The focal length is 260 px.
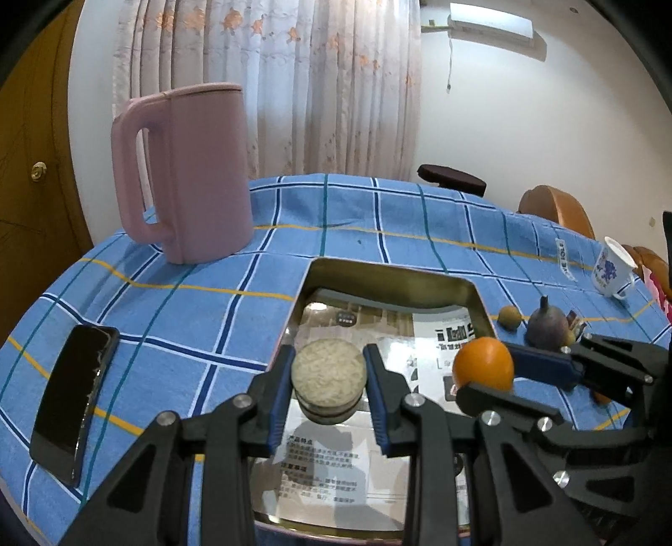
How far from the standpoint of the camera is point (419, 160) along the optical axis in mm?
2237

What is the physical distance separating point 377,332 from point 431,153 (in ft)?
8.392

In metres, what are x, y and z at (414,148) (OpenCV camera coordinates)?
(0.840, -1.356, 2.150)

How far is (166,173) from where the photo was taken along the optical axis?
0.220 m

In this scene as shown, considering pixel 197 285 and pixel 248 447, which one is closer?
pixel 248 447

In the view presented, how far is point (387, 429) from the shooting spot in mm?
70

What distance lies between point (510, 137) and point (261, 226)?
100.19 inches

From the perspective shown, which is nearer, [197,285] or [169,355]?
[169,355]

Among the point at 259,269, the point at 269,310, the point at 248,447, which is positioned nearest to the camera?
the point at 248,447

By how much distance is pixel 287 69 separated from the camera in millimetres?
829

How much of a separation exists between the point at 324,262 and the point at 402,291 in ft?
0.247

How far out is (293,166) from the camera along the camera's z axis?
46.84 inches

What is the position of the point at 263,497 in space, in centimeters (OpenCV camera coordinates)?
(-3.7, 11.8, 10.5)

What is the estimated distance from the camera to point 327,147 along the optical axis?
48.40 inches

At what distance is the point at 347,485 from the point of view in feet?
0.379

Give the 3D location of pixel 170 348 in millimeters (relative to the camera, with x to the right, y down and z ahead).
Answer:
(-132, 51, 181)

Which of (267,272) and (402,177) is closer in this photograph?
(267,272)

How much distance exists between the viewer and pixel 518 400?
0.079 meters

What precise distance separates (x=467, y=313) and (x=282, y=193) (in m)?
0.320

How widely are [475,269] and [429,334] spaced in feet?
0.523

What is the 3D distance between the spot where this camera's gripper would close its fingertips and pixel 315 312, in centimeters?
9.9

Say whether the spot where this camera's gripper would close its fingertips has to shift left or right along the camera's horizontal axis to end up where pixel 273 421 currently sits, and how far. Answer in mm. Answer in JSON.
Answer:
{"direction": "left", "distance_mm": 17}

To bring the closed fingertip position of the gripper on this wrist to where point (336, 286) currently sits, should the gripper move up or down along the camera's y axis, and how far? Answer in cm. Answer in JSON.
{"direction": "up", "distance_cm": 3.6}

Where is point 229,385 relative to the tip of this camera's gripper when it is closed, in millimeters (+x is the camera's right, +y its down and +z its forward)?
(-71, 35, 34)

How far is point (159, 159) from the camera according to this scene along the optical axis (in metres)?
0.210

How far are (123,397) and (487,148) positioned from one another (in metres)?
2.757

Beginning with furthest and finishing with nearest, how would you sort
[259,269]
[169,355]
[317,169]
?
[317,169], [259,269], [169,355]
